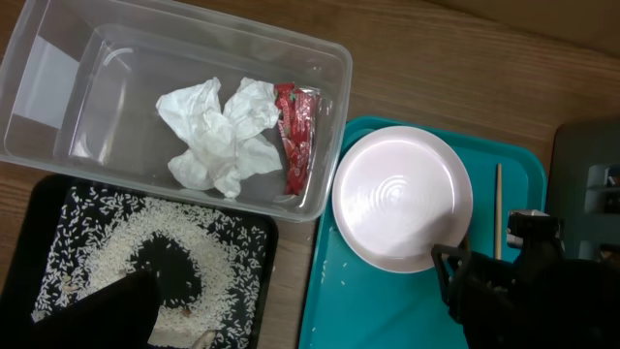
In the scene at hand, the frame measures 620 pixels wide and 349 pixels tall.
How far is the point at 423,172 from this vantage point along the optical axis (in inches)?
16.71

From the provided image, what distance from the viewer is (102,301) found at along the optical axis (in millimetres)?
71

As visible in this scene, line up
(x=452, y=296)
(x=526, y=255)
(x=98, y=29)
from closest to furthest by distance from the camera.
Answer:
(x=526, y=255) < (x=452, y=296) < (x=98, y=29)

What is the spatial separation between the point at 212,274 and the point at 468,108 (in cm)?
41.3

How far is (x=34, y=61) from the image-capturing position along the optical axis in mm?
305

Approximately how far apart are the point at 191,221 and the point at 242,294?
10.9cm

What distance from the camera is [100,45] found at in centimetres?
38.1

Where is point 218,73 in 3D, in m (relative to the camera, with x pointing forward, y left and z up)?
(0.403, 0.118, 0.132)

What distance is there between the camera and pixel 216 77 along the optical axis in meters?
0.402

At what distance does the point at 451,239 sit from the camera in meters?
0.413

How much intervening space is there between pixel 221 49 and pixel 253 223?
22.0 centimetres

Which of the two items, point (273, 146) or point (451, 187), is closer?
point (273, 146)

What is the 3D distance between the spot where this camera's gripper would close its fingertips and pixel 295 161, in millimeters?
294

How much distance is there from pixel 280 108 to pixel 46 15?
0.813ft

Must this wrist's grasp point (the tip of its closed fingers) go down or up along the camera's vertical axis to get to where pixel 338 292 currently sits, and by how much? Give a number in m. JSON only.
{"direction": "down", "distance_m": 0.113}

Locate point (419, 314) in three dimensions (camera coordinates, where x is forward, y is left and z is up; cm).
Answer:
(40.7, -14.2, -18.0)

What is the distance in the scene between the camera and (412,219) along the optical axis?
0.417 metres

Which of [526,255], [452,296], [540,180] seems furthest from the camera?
[540,180]

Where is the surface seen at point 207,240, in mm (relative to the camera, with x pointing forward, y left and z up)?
(385, 126, -80)

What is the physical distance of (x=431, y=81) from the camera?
445mm

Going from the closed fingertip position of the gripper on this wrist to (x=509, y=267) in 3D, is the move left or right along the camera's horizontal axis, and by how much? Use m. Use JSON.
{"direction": "right", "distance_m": 0.195}

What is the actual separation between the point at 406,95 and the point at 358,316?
0.302 metres

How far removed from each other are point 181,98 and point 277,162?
5.46 inches

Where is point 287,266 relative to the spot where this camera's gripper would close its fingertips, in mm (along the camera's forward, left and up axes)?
(301, 29, -80)

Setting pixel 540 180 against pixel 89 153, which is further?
pixel 540 180

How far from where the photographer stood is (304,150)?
385mm

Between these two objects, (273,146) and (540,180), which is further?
(540,180)
